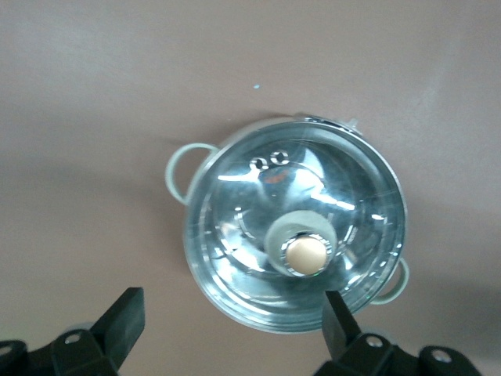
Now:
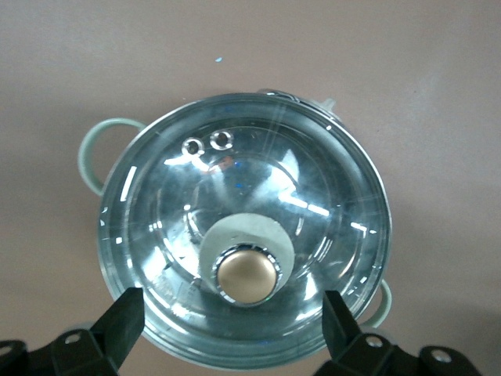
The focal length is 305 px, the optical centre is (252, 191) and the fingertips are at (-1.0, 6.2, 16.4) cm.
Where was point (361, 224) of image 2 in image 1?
[381, 215]
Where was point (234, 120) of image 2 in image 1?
[283, 140]
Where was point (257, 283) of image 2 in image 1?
[314, 260]
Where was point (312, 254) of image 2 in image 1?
[342, 239]
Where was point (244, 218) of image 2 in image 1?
[299, 213]
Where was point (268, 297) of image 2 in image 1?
[321, 270]
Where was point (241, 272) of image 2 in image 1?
[303, 253]
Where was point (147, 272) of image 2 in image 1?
[218, 263]
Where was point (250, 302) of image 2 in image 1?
[310, 274]
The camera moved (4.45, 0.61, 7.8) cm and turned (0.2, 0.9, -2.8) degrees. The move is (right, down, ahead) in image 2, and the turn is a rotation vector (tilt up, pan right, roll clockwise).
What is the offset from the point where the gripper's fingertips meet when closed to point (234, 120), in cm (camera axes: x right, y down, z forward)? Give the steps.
Same point in image 1: (283, 140)
Lens distortion: small
Corrected for the turn = (283, 140) rotated by (-0.2, -0.9, 2.8) degrees = (281, 143)
Shift in x = 281 - 234 = 47 px
Pixels from centre = 281 - 252 = 29 px
Depth = (focal length * move right - pixels from centre * move ahead) / shift = (305 * 4.45 - 29 * 7.8) / 47 = (1357.25 - 226.2) / 47 = 1131.05 / 47 = 24.1 cm
Right of the camera = (x - centre x) * depth / focal length = (234 - 252) * 24.1 / 305 = -1.4 cm
Down from the camera = (y - centre y) * depth / focal length = (120 - 191) * 24.1 / 305 = -5.6 cm
Offset = (right, down, depth) - fingertips = (-1.4, -5.6, 24.1) - (-1.0, 6.2, 16.4) = (-0.4, -11.8, 7.7) cm
Between the fingers? no
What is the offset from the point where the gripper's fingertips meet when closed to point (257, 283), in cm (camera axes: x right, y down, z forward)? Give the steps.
Same point in image 1: (314, 260)
Lens distortion: small
Corrected for the turn = (314, 260) rotated by (-0.2, -0.9, 2.8) degrees = (306, 264)
Shift in x = 306 - 257 = 49 px
Pixels from centre = 306 - 252 = 54 px
Depth = (focal length * move right - pixels from centre * move ahead) / shift = (305 * 4.45 - 54 * 7.8) / 49 = (1357.25 - 421.2) / 49 = 936.05 / 49 = 19.1 cm
Right of the camera = (x - centre x) * depth / focal length = (257 - 252) * 19.1 / 305 = 0.3 cm
Down from the camera = (y - centre y) * depth / focal length = (283 - 191) * 19.1 / 305 = 5.8 cm
Offset = (right, down, depth) - fingertips = (0.3, 5.8, 19.1) - (-1.0, 6.2, 16.4) = (1.3, -0.4, 2.7) cm
Between the fingers? no
